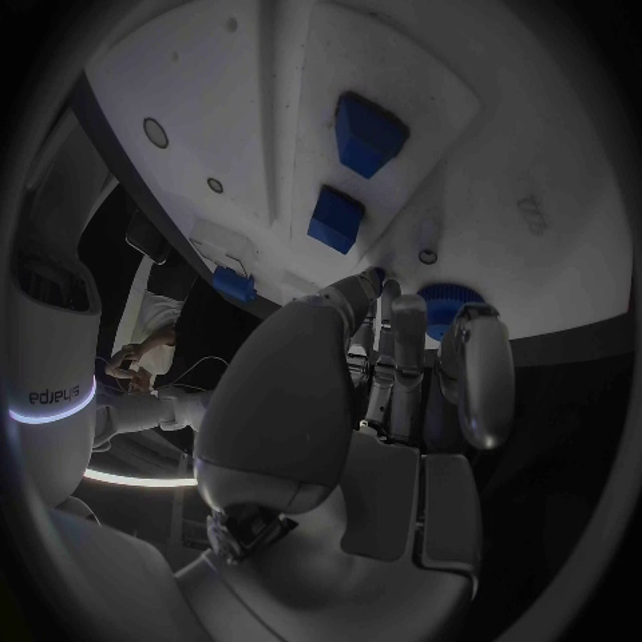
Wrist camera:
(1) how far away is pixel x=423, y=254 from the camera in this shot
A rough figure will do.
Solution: About 0.08 m from the camera.
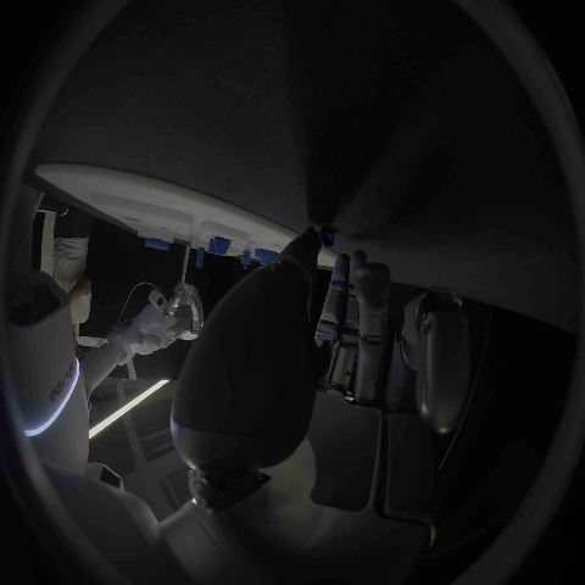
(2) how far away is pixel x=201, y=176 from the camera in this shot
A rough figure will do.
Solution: About 0.08 m from the camera.
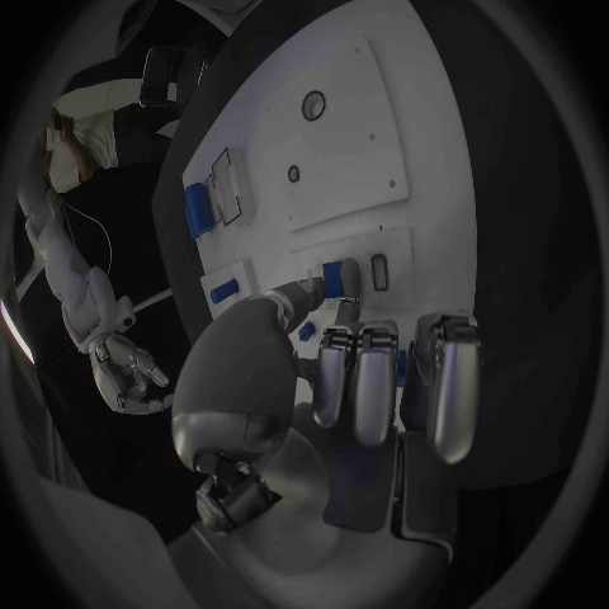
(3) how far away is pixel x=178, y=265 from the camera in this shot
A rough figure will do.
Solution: About 0.38 m from the camera.
